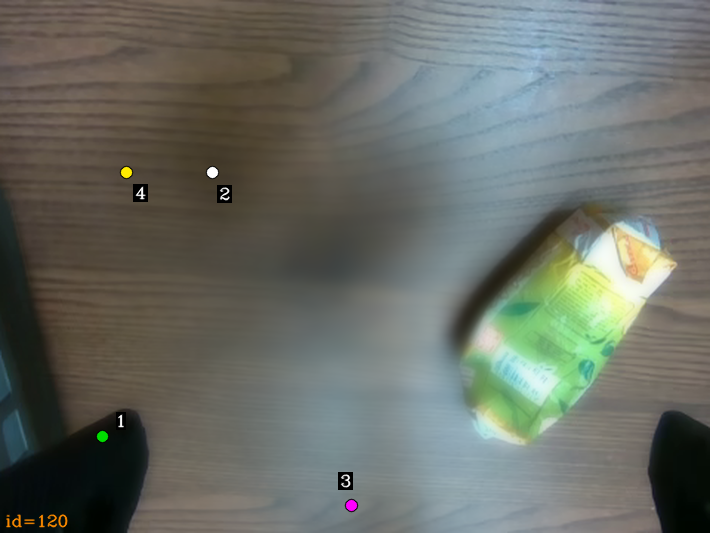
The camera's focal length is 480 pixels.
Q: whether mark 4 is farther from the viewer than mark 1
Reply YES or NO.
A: YES
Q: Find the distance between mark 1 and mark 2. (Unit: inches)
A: Going straight from mark 1 to mark 2 covers 8in.
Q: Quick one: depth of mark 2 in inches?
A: Mark 2 appears at a camera distance of 11in.
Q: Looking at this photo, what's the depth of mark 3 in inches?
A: In camera coordinates, mark 3 has a depth of 13in.
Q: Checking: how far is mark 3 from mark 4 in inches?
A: Straight-line distance, mark 3 to mark 4: 10in.
